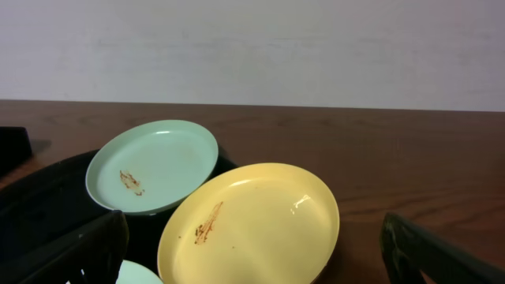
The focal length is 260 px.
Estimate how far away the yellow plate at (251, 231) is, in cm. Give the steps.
Physical size ≈ 18.4 cm
Opposite edges: (167, 223), (338, 223)
Size in pixels = 338 − 167 = 171 px
Depth = focal length × physical size / size in pixels = 260 × 18.4 / 171 = 28.0 cm
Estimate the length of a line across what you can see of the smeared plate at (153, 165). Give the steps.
Physical size ≈ 18.6 cm
Opposite edges: (87, 189), (217, 146)
Size in pixels = √((217 − 87)² + (189 − 146)²) = 137 px
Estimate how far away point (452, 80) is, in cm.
52.2
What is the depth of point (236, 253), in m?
0.254
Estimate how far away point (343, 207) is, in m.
0.326
